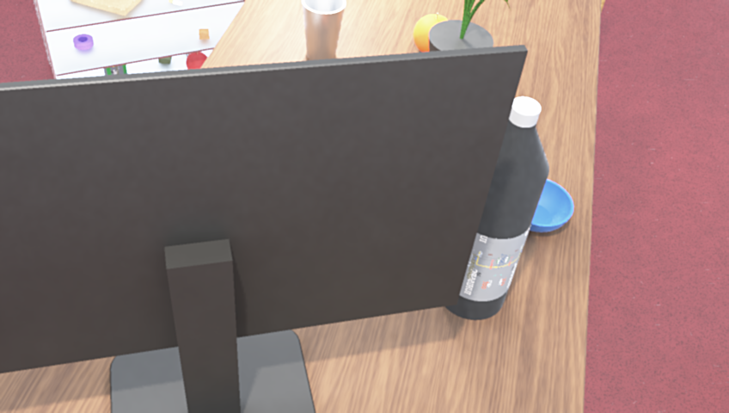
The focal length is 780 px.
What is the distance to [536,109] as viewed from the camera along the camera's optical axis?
0.80 m

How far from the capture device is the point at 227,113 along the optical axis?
587mm

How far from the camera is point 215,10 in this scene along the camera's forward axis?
2.78 meters

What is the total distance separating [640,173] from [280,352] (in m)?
2.01

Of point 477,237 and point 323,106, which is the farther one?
point 477,237

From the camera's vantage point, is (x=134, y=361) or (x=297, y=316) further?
(x=134, y=361)

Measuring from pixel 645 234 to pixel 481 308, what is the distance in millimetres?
1624

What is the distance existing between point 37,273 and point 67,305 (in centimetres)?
5.2

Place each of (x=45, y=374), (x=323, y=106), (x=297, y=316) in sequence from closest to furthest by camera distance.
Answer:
(x=323, y=106) → (x=297, y=316) → (x=45, y=374)

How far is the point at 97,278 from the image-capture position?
2.240 ft

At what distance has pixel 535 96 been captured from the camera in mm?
1332

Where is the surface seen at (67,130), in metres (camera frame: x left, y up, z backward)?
(0.214, 0.055, -0.563)

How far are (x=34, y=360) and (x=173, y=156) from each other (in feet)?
0.93

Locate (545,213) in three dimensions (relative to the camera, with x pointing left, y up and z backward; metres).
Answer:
(-0.262, -0.011, -1.132)

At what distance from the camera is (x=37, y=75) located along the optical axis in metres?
2.71

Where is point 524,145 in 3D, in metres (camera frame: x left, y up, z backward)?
(-0.166, 0.063, -0.813)

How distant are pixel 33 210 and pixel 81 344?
18.6 centimetres

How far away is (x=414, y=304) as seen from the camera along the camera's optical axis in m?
0.83

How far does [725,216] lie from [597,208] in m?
0.42

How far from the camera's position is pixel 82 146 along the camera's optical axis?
577 mm

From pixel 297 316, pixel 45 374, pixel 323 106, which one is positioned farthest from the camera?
pixel 45 374

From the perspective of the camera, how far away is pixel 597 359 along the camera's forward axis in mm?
2090

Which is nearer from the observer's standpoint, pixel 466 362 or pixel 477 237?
pixel 477 237
